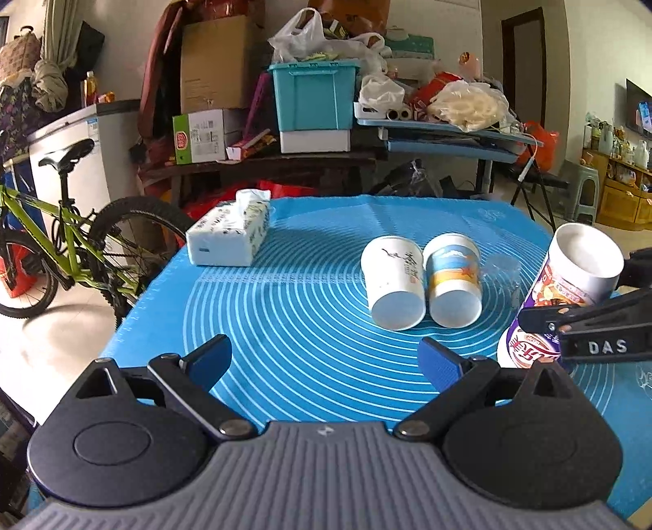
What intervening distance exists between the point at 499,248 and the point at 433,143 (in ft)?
2.341

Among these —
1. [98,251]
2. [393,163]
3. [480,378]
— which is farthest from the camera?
[393,163]

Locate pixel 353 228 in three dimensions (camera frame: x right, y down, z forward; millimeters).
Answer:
(42, -59, 477)

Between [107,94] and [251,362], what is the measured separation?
1.466 m

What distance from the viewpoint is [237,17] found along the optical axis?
823 millimetres

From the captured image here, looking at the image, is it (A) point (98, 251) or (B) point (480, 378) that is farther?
(A) point (98, 251)

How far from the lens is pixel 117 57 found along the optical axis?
3.519 feet

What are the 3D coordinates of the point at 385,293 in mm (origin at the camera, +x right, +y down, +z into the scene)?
(48, 23, 249)

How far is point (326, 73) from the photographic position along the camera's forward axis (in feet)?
2.953

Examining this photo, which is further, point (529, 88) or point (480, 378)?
point (529, 88)

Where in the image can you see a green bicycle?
(53,241)

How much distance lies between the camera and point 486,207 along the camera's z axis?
0.584m

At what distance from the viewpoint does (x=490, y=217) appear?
530mm

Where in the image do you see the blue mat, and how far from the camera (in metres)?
(310, 326), 0.279 metres

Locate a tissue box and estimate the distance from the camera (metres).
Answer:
(228, 237), 0.358 metres

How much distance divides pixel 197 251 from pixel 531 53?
11.586ft

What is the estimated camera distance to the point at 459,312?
0.840ft

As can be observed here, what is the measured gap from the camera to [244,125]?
108.8 centimetres

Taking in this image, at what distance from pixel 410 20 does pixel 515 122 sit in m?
0.721

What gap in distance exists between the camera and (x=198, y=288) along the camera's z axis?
0.334 m
